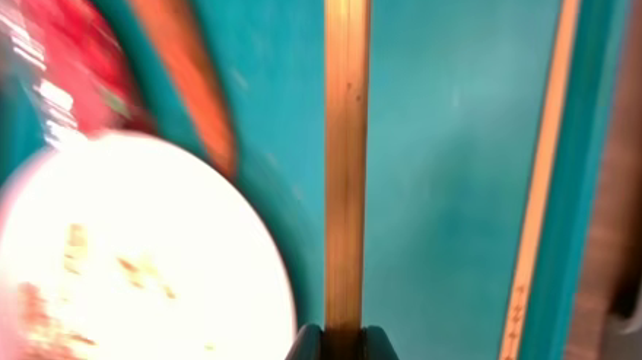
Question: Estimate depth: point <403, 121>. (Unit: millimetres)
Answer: 222 mm.

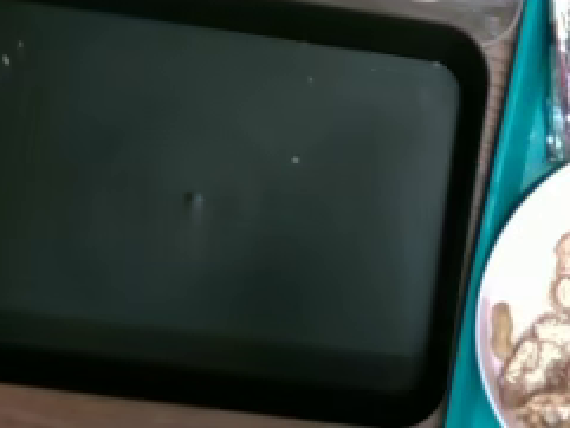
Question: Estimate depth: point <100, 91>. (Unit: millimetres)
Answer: 405 mm.

